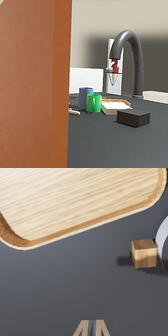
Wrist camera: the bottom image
1. Along the viewing direction, how far away is the cube @ column 143, row 253 (cm)? Roughly is fine.
20 cm
2. What's the distance from my viewpoint to the spot at column 16, row 317 (cm)? Roughly is fine.
29 cm
3. So how far away from us is the spot at column 94, row 283 in this picture (cm)? Roughly is fine.
25 cm
4. Calculate the distance from the spot at column 147, row 211 to the cube @ column 143, row 253. (in cm) Roughly is fine.
4 cm
5. Estimate, in the real 3D scene, the distance from the spot at column 94, row 283 to the spot at column 65, row 283. (in cm) Roughly is fine.
4 cm
